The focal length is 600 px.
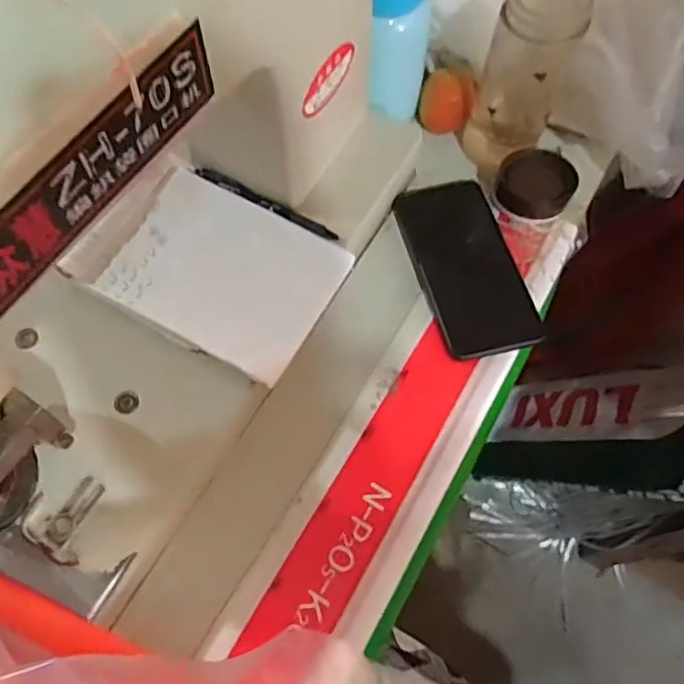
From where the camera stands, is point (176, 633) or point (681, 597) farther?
point (681, 597)

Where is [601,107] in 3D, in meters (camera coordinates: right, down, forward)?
(0.227, -0.208, 0.558)

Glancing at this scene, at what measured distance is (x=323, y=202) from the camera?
0.502 m

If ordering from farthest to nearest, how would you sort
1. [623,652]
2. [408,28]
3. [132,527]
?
[623,652] → [408,28] → [132,527]

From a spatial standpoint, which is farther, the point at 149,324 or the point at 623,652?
the point at 623,652

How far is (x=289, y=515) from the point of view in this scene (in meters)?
0.446

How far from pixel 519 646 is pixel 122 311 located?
93.1 cm

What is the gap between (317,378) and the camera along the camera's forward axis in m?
0.494

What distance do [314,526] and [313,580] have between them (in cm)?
3.7

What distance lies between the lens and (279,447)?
1.532 feet

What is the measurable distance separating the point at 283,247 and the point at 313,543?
22.5cm

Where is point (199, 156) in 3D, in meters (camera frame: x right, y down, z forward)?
(-0.123, -0.159, 0.502)

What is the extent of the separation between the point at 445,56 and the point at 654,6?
17.3 cm

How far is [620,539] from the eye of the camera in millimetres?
987

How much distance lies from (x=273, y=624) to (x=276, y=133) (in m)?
0.340

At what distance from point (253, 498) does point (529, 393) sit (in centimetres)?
81.6

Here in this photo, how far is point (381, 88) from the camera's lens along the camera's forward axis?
21.39 inches

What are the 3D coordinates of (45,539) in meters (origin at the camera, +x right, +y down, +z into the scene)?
(-0.194, 0.128, 0.374)

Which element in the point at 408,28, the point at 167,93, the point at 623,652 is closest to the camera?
the point at 167,93

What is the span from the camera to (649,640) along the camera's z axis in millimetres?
1063

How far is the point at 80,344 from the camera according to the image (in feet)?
1.418

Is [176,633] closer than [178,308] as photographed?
Yes

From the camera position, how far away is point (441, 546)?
1076 mm
